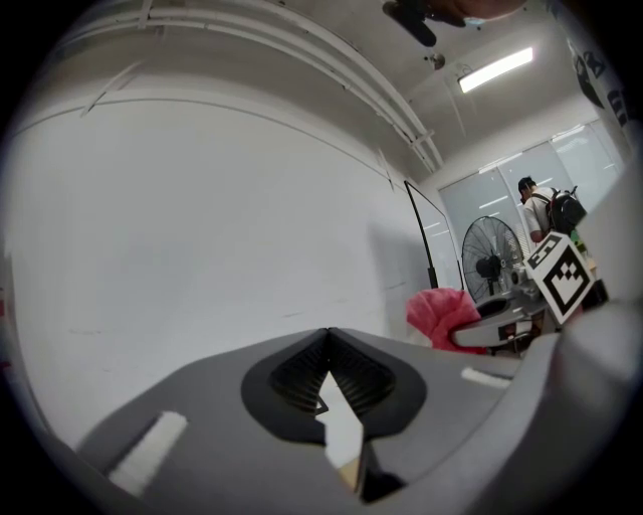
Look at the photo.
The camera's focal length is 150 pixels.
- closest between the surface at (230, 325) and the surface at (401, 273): The surface at (230, 325)
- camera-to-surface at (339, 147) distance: 102.1cm
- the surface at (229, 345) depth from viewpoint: 39.1cm
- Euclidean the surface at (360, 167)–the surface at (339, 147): 24.0cm
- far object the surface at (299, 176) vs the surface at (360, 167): The surface at (360, 167)
